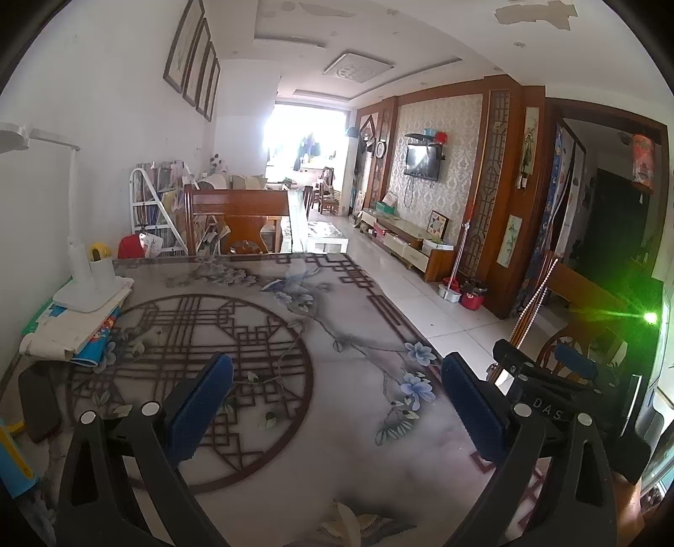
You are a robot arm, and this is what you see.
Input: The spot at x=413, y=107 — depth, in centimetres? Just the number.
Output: 306.9
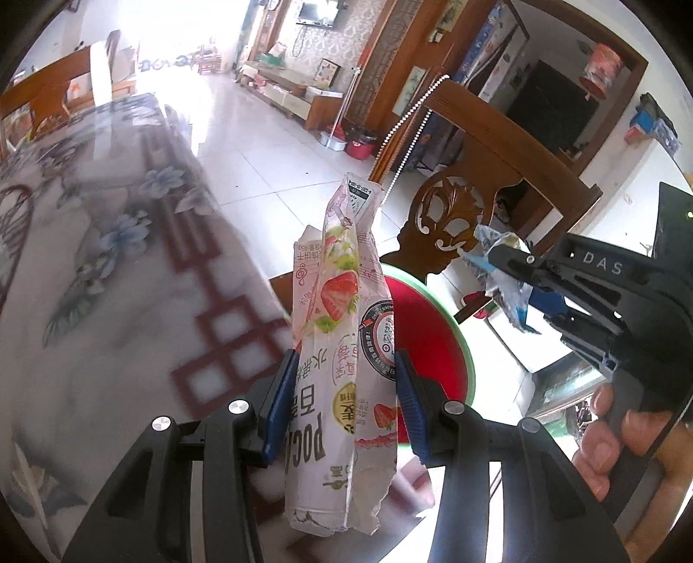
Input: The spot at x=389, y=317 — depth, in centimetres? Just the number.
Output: 12.3
